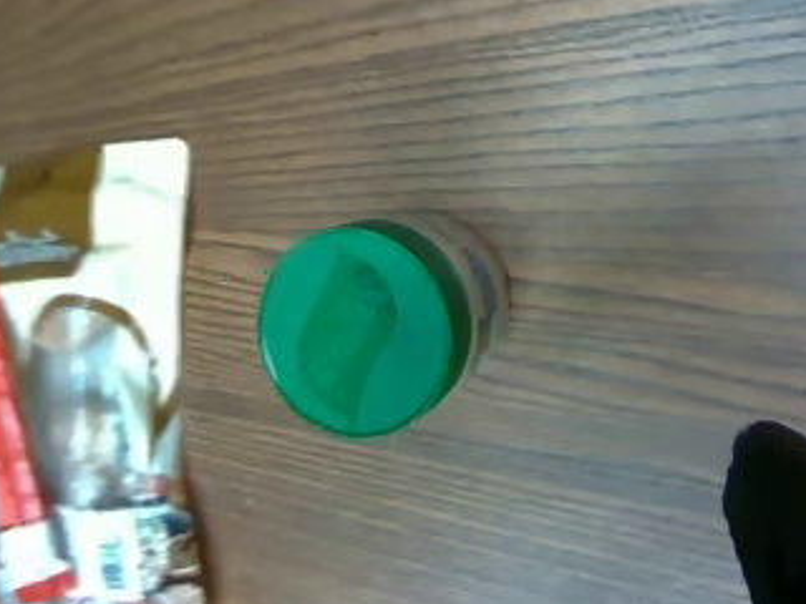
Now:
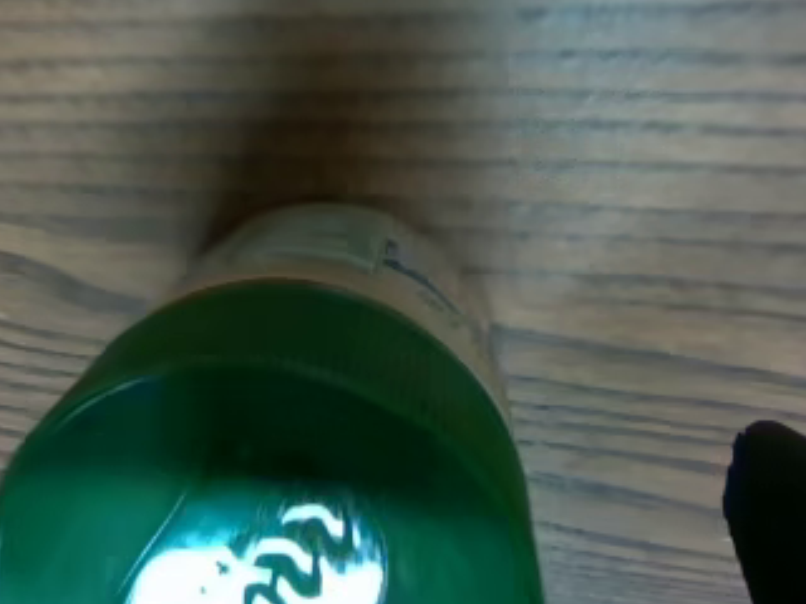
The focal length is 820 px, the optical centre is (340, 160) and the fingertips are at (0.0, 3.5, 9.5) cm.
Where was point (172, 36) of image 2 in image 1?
[346, 137]
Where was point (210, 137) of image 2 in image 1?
[366, 184]
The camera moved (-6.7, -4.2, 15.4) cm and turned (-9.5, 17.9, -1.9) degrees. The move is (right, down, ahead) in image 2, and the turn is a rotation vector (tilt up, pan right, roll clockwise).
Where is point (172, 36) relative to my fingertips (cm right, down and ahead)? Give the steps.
In image 1: (346, 137)
Lens distortion: small
Without the rotation = (346, 137) rotated by (9.5, -17.9, 1.9) degrees = (82, -11)
Shift in x = 82 - 172 = -90 px
Pixels from centre = 82 - 340 = -258 px
Depth = (focal length · move right - pixels from centre · move ahead) / shift = (820 · (-6.7) - (-258) · 15.4) / (-90) = (-5494 - (-3973.2)) / (-90) = -1520.8 / (-90) = 16.9 cm
Right of the camera = (x - centre x) · depth / focal length = (172 - 340) · 16.9 / 820 = -3.5 cm
Down from the camera = (y - centre y) · depth / focal length = (36 - 160) · 16.9 / 820 = -2.6 cm
From the fingertips = (right, down, depth) - fingertips = (-3.5, -2.6, 16.9) - (0.0, 3.5, 9.5) = (-3.5, -6.1, 7.4) cm
Between the fingers? no
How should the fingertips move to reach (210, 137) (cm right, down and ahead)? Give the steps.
In image 1: (366, 184)
Lens distortion: small
Without the rotation = (366, 184) rotated by (9.5, -17.9, 1.9) degrees = (104, 41)
Shift in x = 104 - 210 = -106 px
Pixels from centre = 104 - 340 = -236 px
Depth = (focal length · move right - pixels from centre · move ahead) / shift = (820 · (-6.7) - (-236) · 15.4) / (-106) = (-5494 - (-3634.4)) / (-106) = -1859.6 / (-106) = 17.5 cm
Right of the camera = (x - centre x) · depth / focal length = (210 - 340) · 17.5 / 820 = -2.8 cm
Down from the camera = (y - centre y) · depth / focal length = (137 - 160) · 17.5 / 820 = -0.5 cm
From the fingertips = (right, down, depth) - fingertips = (-2.8, -0.5, 17.5) - (0.0, 3.5, 9.5) = (-2.8, -4.0, 8.0) cm
Between the fingers? no
